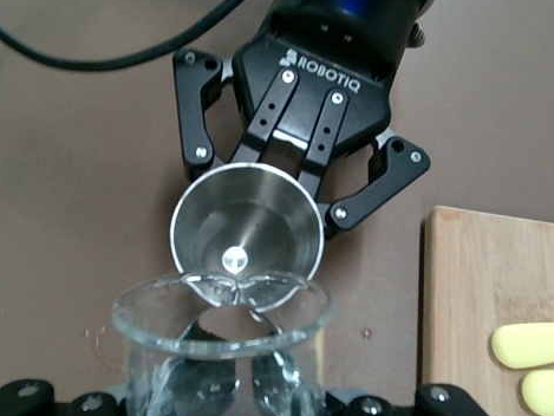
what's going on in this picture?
a black robotiq gripper is at a shiny metal cup above a clear glass, with a wooden board and some yellow objects off to the right.

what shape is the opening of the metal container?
round

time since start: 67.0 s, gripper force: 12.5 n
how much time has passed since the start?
67.0 s

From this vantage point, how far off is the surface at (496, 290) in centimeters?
26.1 cm

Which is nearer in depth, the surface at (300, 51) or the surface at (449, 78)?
the surface at (300, 51)

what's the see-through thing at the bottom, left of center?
a clear glass

